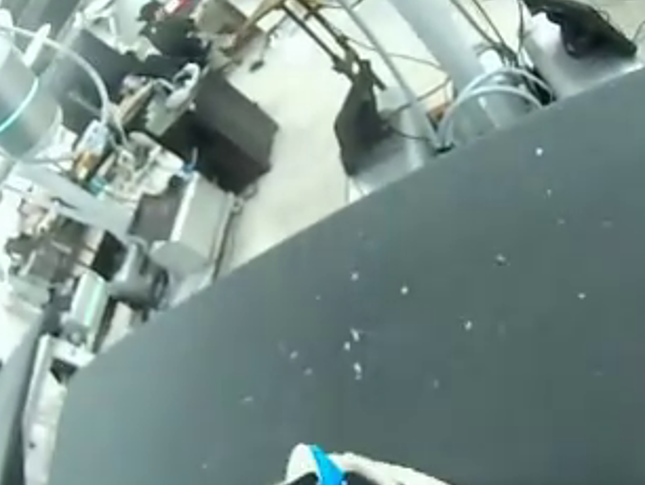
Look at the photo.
Seen from the camera, pixel (199, 178) lies at a depth of 2103 millimeters.
The range from the camera to pixel (13, 167) is 1687 millimeters.
In camera coordinates, pixel (180, 355) has a depth of 358 millimeters.
The photo places pixel (125, 266) at a depth of 2198 millimeters.
Along the camera's viewing axis, pixel (631, 319) is 138 millimeters out.
Pixel (357, 98) sits 1037 millimeters from the camera.
Pixel (458, 405) has a depth from the camera of 170 millimeters.
